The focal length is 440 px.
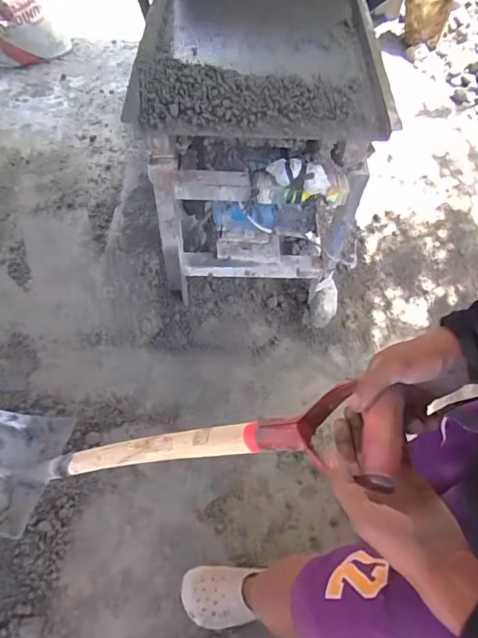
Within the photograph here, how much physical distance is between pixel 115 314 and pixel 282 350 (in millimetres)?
588

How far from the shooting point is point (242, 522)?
4.119 feet

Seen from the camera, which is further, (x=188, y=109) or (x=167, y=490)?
(x=167, y=490)

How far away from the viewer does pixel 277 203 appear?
1.119 m

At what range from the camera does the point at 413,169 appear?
2.044 metres

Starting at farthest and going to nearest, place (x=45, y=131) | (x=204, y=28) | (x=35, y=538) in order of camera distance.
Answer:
1. (x=45, y=131)
2. (x=35, y=538)
3. (x=204, y=28)

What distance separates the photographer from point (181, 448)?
626 mm

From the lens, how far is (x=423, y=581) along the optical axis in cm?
37.2

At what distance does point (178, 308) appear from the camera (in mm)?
1575

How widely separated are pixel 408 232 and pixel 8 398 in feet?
5.302

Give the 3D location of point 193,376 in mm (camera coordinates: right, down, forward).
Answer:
(-138, 172, 1424)

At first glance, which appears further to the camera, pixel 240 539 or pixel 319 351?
pixel 319 351

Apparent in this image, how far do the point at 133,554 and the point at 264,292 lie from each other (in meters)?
0.888

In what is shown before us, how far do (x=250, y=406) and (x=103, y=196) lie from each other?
1110 mm

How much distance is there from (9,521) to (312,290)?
1075 millimetres

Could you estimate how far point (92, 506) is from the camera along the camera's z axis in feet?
4.146

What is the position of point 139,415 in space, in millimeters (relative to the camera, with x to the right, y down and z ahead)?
(-294, 280, 1383)

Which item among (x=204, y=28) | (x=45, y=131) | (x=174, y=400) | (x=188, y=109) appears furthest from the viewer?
(x=45, y=131)

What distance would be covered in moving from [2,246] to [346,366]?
1.359m

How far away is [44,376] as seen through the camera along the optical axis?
1460 millimetres

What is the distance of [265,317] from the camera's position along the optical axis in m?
1.577

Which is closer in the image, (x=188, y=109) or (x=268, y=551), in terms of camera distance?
(x=188, y=109)

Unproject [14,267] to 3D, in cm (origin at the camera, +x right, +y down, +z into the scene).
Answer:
(-82.7, -19.7, 167.5)
